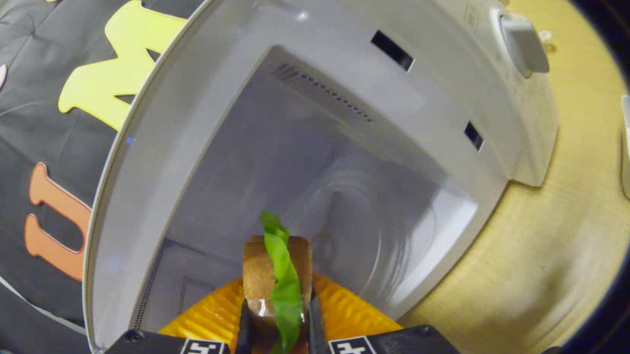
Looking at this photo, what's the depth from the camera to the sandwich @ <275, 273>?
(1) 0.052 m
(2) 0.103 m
(2) 0.103 m
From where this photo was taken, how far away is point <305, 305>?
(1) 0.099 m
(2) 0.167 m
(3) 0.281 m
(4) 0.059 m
(1) 0.099 m
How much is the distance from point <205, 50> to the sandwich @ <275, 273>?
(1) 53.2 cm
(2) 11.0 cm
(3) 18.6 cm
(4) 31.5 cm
(2) 11.0 cm
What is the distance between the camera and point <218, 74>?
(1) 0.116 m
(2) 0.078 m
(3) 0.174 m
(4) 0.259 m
(2) 0.078 m
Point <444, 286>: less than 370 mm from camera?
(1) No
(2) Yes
(2) Yes
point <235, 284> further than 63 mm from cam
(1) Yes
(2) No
(1) Yes
